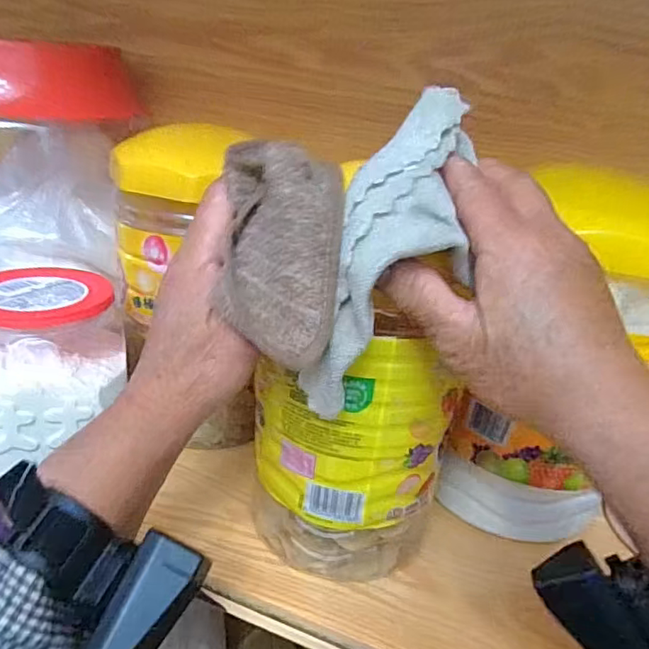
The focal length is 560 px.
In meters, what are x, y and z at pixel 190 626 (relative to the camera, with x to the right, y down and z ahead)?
(-0.107, 0.243, 0.430)

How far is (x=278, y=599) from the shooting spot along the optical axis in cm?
35.8

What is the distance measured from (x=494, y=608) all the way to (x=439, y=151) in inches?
11.30

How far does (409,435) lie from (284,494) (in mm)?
93

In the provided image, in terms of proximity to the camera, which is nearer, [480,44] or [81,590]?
[81,590]

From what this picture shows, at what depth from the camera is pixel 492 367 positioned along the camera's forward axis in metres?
0.248

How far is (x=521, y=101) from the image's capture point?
17.53 inches

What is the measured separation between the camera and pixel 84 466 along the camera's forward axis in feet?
0.824

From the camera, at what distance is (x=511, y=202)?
29.1cm

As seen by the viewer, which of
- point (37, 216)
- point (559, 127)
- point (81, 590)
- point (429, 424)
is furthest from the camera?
point (37, 216)

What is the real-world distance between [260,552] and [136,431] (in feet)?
0.564

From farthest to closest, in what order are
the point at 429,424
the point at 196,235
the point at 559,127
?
the point at 559,127
the point at 429,424
the point at 196,235

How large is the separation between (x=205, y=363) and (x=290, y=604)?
18.8 cm

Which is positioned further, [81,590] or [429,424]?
[429,424]

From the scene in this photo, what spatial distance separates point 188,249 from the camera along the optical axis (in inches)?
11.53

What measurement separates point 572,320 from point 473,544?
240 mm

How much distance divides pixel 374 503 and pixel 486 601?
11.0cm

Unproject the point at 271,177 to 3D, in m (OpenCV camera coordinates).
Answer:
(-0.027, -0.069, 0.274)

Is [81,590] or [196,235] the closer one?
[81,590]

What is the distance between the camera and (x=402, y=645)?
33.8 centimetres

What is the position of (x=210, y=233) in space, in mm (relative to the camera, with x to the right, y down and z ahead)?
(-60, -47, 295)

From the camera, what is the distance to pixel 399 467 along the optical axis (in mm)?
336

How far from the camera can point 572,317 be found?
9.56 inches
